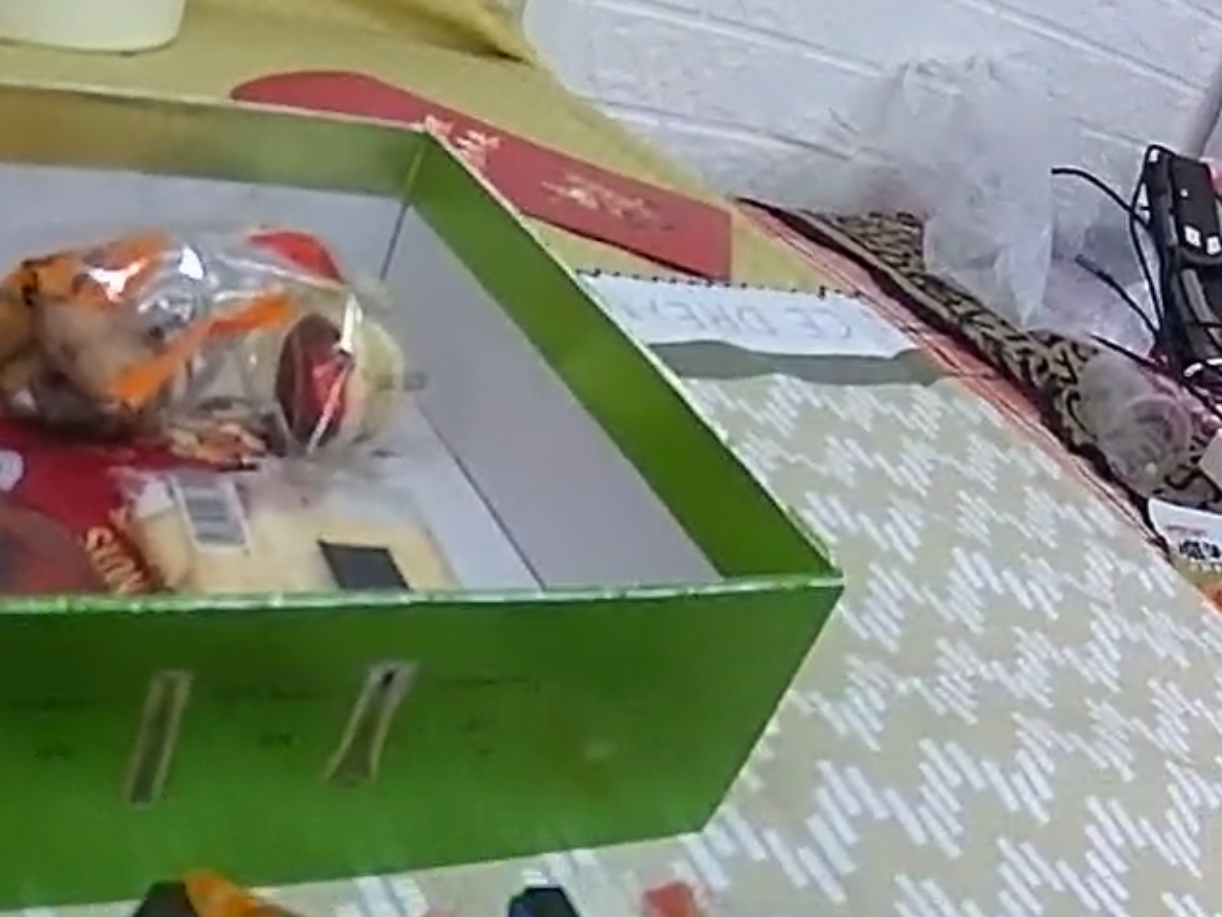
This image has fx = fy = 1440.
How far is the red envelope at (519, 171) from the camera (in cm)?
65.0
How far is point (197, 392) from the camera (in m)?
0.316
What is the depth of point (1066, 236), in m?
0.962
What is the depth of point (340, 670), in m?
0.221
